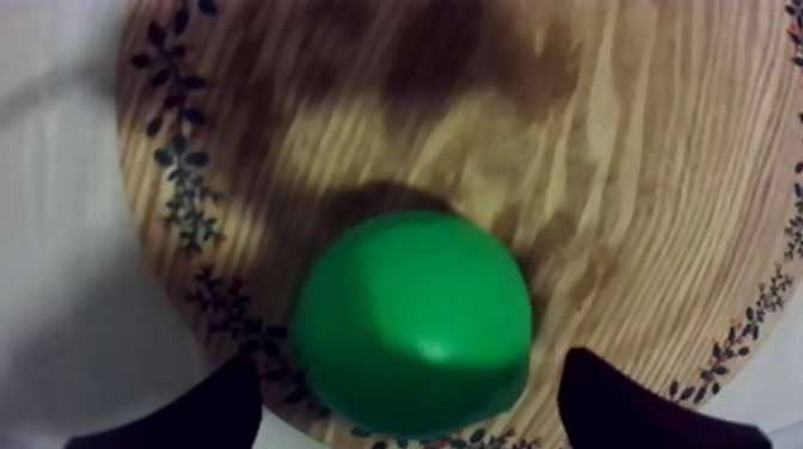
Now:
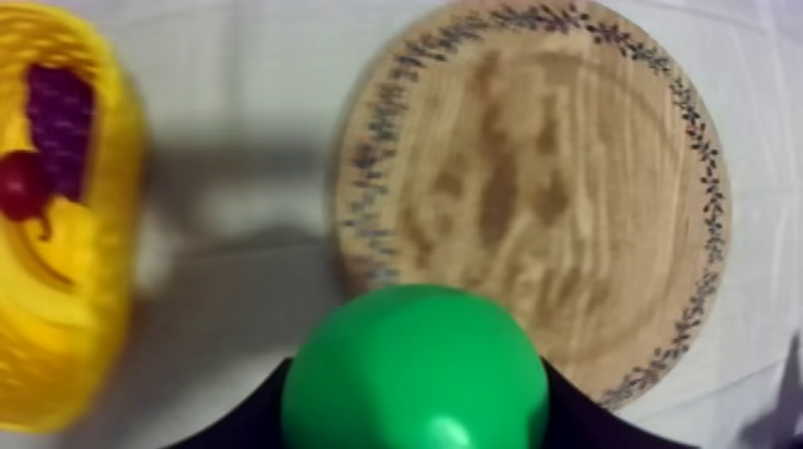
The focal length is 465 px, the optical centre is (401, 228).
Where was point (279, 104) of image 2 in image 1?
out of view
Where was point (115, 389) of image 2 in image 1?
out of view
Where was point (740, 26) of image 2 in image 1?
out of view
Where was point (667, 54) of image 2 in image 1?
out of view
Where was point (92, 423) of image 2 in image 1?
out of view
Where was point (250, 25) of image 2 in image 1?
out of view
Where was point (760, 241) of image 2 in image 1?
out of view
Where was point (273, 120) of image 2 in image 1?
out of view
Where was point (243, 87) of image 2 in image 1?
out of view
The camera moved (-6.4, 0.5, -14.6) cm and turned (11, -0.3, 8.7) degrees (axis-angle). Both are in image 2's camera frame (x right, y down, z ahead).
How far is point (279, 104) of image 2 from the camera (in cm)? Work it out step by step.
In image 1: out of view, so can't triangulate
Depth: about 24.1 cm
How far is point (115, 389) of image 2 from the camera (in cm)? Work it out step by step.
In image 1: out of view, so can't triangulate
Depth: about 24.2 cm
